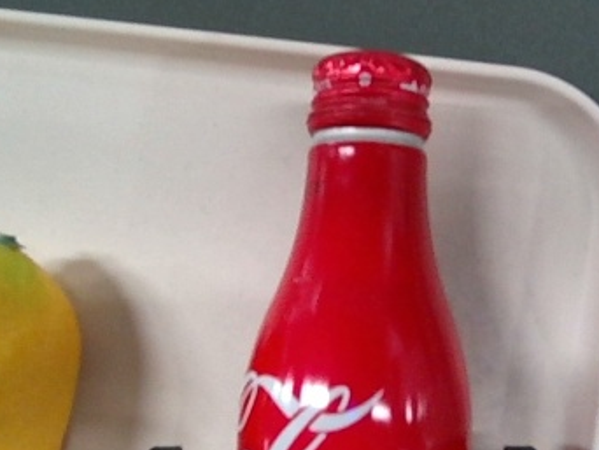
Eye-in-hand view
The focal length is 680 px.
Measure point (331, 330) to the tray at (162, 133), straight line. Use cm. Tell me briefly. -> The 3D distance between point (331, 330) and the tray at (162, 133) comes to 9.1 centimetres.
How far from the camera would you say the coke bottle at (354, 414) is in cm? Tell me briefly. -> The coke bottle at (354, 414) sits 13.0 centimetres from the camera.
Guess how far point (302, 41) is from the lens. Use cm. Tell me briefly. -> The distance between the lens and point (302, 41) is 19.3 centimetres.
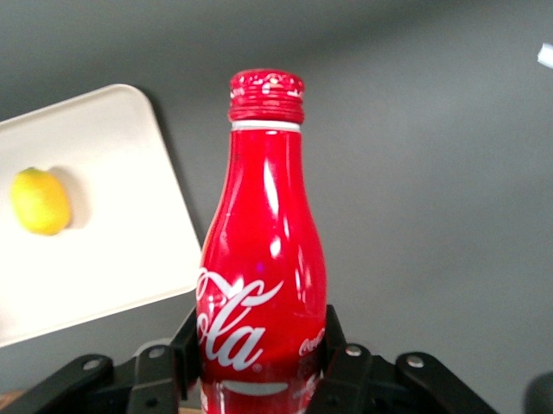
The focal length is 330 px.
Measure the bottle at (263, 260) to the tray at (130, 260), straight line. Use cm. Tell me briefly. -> The 3D distance between the bottle at (263, 260) and the tray at (130, 260) comes to 37.0 centimetres.
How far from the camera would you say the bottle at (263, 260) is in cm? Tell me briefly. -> The bottle at (263, 260) sits 10.8 centimetres from the camera.
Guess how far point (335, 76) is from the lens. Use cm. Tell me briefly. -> The distance between the lens and point (335, 76) is 39.5 centimetres.
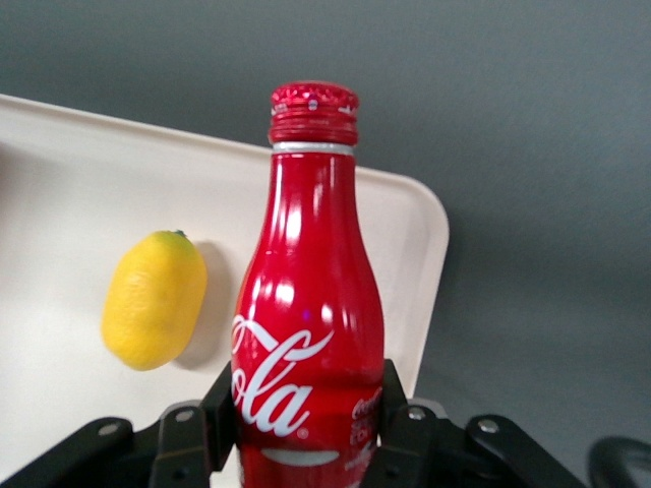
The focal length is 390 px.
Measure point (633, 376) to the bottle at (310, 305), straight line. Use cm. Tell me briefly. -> The 3D distance between point (633, 376) and the bottle at (310, 305) comes to 22.4 centimetres.
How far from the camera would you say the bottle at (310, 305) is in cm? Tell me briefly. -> The bottle at (310, 305) sits 10.8 centimetres from the camera.
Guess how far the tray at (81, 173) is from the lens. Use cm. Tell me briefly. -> The distance between the lens and the tray at (81, 173) is 26.2 centimetres.
